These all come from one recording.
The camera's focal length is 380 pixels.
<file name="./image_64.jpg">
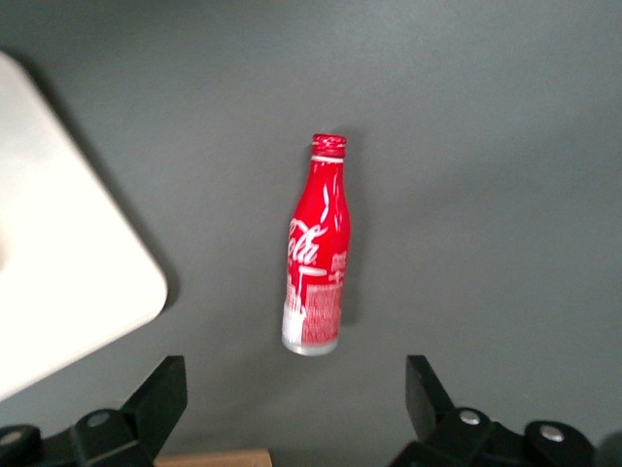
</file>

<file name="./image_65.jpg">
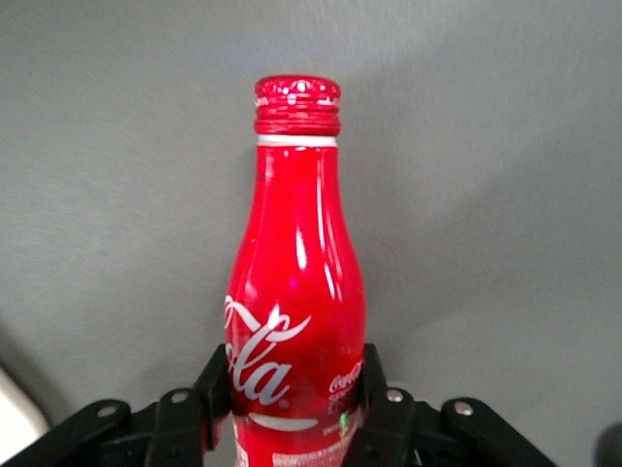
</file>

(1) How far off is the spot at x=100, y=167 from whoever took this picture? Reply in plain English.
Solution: 0.174 m, roughly.
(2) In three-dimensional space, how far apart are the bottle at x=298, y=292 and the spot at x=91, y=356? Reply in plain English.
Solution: approx 0.146 m
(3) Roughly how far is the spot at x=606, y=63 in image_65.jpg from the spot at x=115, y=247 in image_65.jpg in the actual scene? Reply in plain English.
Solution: Straight line: 0.251 m.
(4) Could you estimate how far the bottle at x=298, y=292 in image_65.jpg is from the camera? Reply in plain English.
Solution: Maybe 0.106 m.
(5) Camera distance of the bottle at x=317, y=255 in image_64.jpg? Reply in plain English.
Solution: Roughly 0.293 m.
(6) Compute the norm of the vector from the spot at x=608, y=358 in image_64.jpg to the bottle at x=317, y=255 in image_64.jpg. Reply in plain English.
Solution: Just about 0.338 m.
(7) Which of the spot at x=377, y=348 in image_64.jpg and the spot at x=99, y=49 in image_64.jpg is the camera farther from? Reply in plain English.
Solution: The spot at x=377, y=348 in image_64.jpg sits farther back.
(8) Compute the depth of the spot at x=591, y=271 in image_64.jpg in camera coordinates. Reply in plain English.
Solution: Depth: 0.364 m.
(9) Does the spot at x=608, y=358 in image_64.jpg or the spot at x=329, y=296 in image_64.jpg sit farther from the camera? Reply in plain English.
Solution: It's the spot at x=608, y=358 in image_64.jpg.
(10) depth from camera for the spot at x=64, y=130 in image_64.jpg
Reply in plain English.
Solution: 0.321 m or so.
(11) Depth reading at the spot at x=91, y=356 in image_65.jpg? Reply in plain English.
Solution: The depth is 0.191 m.
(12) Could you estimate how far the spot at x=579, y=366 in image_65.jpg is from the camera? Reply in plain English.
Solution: Roughly 0.204 m.
